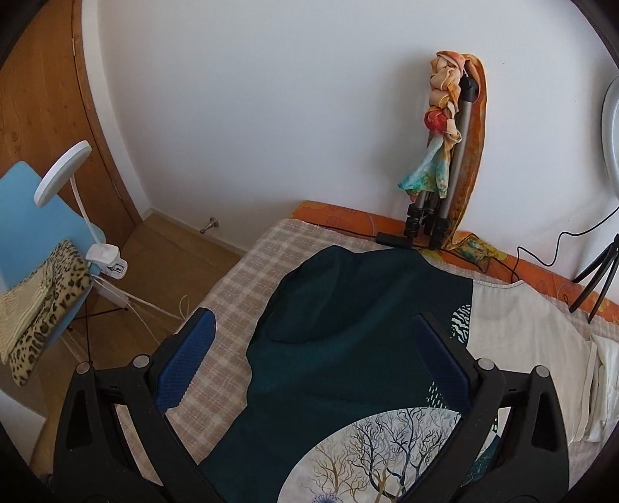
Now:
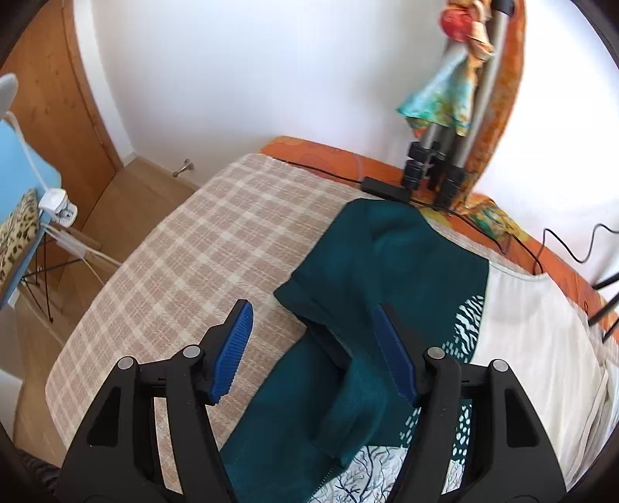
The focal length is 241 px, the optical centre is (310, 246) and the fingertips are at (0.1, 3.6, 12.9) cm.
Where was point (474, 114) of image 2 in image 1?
[451, 180]
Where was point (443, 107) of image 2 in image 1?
[429, 179]
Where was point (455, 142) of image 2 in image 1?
[439, 201]
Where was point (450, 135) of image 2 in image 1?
[436, 196]
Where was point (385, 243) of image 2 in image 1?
[398, 279]
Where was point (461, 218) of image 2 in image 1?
[450, 253]
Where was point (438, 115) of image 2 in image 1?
[426, 185]
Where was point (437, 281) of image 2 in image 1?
[435, 299]
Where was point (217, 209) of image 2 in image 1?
[272, 265]
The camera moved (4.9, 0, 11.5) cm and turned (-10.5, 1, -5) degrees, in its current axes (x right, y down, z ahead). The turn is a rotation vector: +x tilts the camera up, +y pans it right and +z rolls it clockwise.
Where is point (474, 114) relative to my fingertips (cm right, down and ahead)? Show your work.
Match in image 1: (451, 180)
Lens distortion: too large to triangulate
Depth ≈ 18.0 cm
Right of the camera ≈ 17.3 cm
Down from the camera ≈ -13.9 cm
From the fingertips = (right, down, depth) - fingertips = (17.3, -13.9, 18.0) - (0.1, 3.6, 12.9) = (17.2, -17.5, 5.1) cm
Between the fingers? no
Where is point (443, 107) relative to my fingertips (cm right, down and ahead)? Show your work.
Match in image 1: (429, 179)
Lens distortion: too large to triangulate
Depth ≈ 19.1 cm
Right of the camera ≈ 13.8 cm
Down from the camera ≈ -14.5 cm
From the fingertips = (right, down, depth) - fingertips = (13.8, -14.5, 19.1) - (0.1, 3.6, 12.9) = (13.7, -18.1, 6.2) cm
Between the fingers? no
